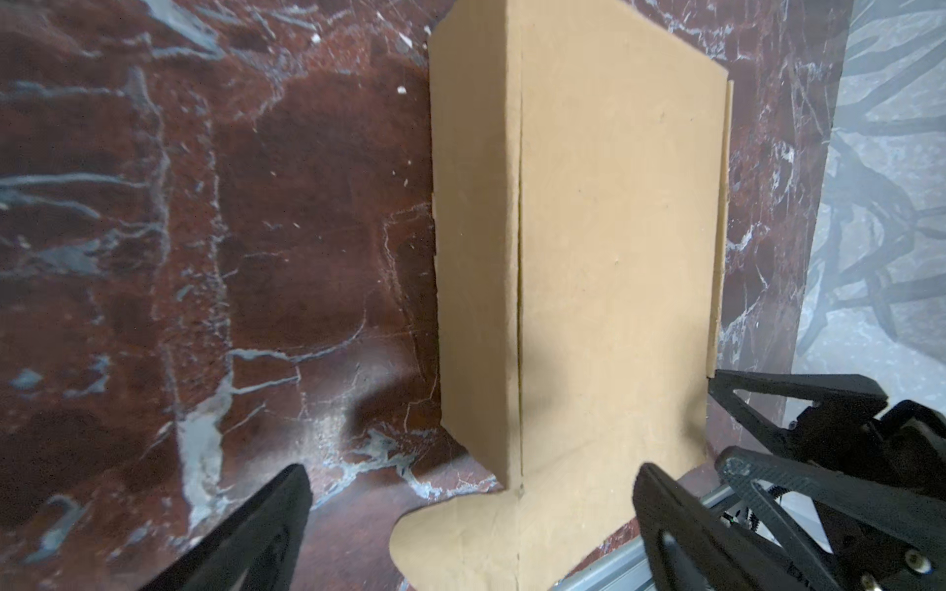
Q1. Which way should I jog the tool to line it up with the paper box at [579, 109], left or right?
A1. right

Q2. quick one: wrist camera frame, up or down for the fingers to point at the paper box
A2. up

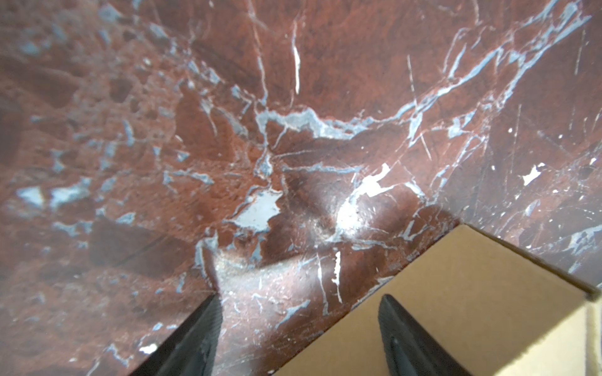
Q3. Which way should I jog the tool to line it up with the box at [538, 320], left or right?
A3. right

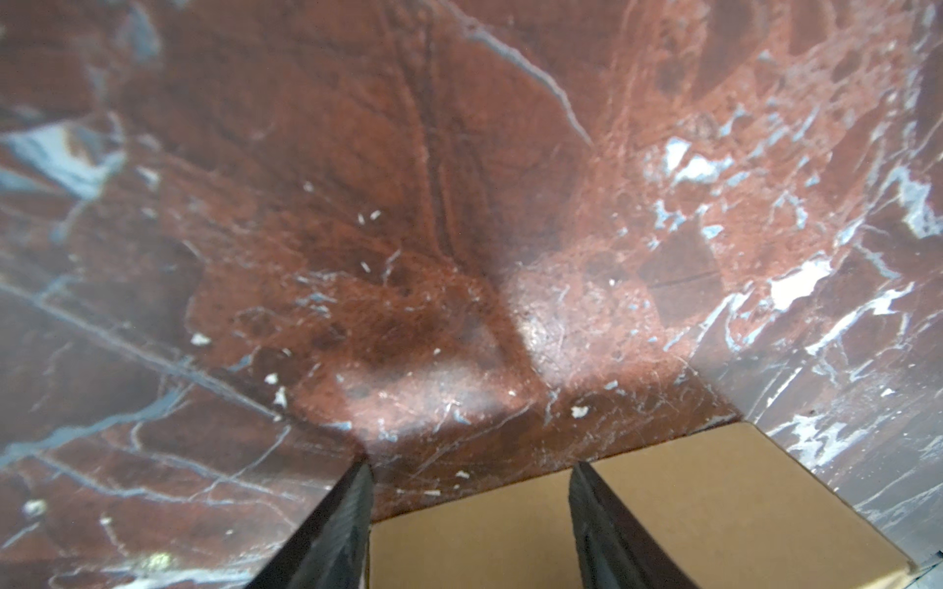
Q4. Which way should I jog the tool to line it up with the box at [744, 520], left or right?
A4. right

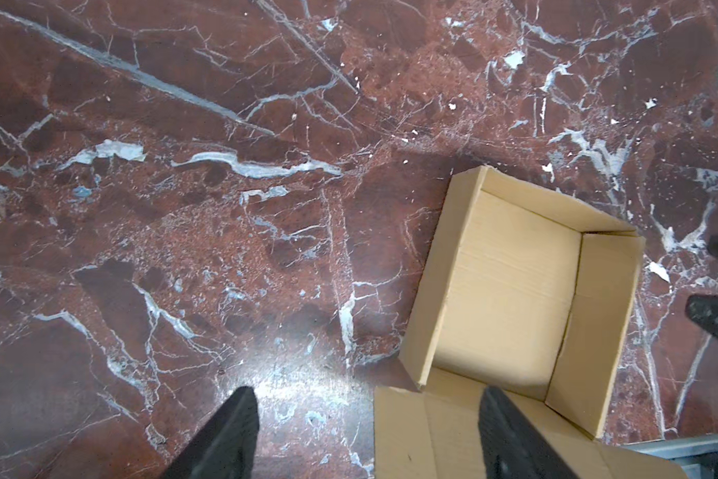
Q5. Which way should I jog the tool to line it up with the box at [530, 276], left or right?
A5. right

